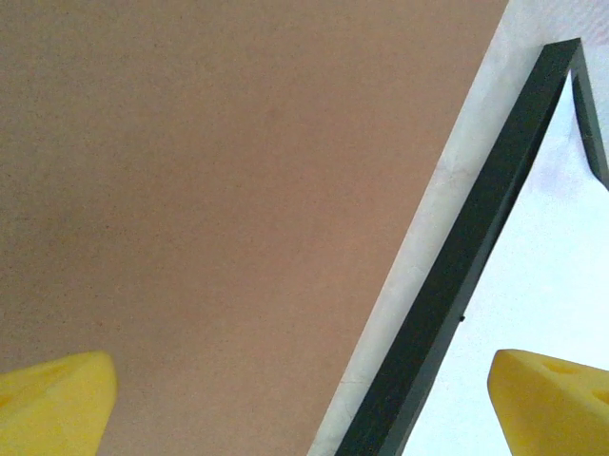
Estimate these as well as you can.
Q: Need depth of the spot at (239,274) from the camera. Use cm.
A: About 16.6 centimetres.
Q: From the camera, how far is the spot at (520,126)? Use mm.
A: About 278 millimetres.
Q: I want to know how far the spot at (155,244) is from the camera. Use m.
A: About 0.142 metres.
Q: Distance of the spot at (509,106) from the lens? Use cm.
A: About 28.7 centimetres.
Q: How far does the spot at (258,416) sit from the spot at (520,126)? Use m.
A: About 0.270 metres.
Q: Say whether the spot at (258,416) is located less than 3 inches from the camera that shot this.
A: No.
